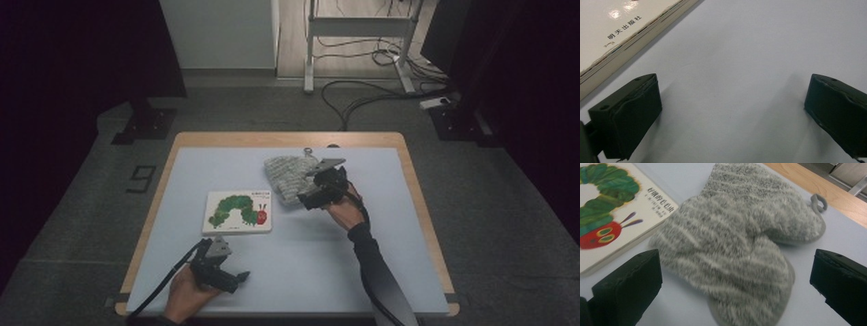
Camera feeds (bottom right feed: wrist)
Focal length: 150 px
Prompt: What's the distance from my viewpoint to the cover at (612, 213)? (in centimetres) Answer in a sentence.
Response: The cover at (612, 213) is at a depth of 17.7 centimetres.

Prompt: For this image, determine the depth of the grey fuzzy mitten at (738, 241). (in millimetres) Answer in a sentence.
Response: The grey fuzzy mitten at (738, 241) lies at roughly 155 millimetres from the camera.

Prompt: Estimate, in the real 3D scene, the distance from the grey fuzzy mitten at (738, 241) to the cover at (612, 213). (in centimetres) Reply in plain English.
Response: Straight-line distance, the grey fuzzy mitten at (738, 241) to the cover at (612, 213): 15.3 centimetres.

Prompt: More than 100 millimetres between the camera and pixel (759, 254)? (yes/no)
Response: Yes

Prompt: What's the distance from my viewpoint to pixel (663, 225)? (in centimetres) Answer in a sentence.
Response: Seen from the camera, pixel (663, 225) lies at a depth of 16.6 centimetres.

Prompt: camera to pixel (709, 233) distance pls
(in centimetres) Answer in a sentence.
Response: The distance between the lens and pixel (709, 233) is 15.6 centimetres.

